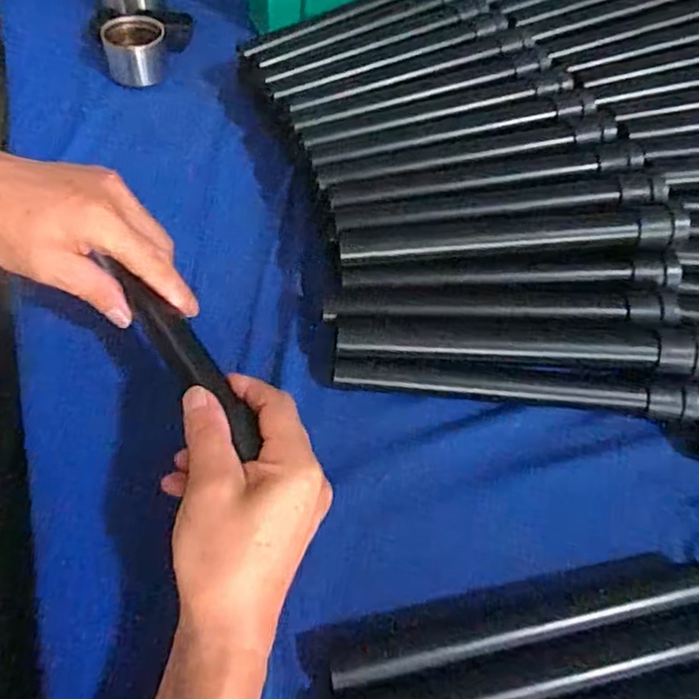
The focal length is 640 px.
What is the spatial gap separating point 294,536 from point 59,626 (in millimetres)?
182

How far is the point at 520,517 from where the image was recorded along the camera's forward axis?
0.414 metres

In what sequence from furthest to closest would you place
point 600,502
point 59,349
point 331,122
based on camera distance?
1. point 331,122
2. point 59,349
3. point 600,502

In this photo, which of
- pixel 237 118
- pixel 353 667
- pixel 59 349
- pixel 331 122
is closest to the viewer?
pixel 353 667

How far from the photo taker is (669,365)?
0.432 m

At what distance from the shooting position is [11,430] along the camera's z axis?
20.64 inches

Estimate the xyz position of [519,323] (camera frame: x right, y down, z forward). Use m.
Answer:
(0.117, -0.020, 0.448)

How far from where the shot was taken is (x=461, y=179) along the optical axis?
48.7 centimetres

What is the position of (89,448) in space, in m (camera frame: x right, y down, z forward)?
(-0.182, 0.067, 0.452)

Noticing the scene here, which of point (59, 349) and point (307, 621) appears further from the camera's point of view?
point (59, 349)

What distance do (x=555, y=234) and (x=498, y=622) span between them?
0.835 ft

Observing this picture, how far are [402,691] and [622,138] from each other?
42.5 cm

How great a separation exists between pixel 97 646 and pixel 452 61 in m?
0.534

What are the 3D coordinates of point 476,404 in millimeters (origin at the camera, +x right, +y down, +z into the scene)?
(88, 36, 455)

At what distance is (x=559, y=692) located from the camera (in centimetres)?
34.9

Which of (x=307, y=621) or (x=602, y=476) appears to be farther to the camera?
(x=602, y=476)

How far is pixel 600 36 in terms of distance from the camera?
58.7 cm

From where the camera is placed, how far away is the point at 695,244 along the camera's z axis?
46.6cm

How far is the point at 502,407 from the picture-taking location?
1.492ft

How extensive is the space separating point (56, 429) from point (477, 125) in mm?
403

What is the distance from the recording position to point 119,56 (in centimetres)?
60.6

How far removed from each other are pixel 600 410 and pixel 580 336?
0.057m
